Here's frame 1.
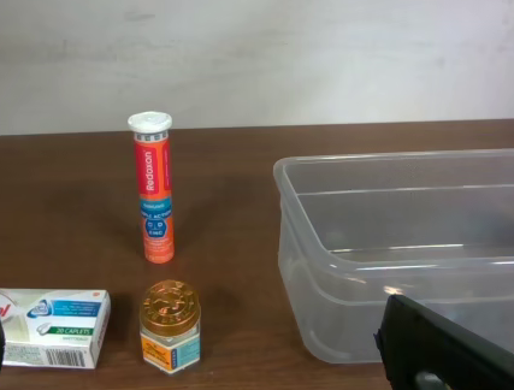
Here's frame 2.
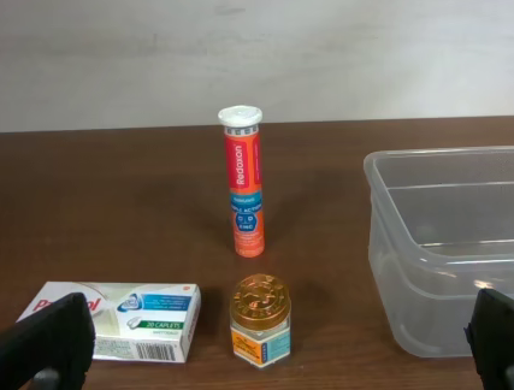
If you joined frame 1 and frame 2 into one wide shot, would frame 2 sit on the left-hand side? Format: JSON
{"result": "yes"}

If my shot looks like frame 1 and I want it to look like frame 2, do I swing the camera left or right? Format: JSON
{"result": "left"}

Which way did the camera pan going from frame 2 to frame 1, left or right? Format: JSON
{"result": "right"}

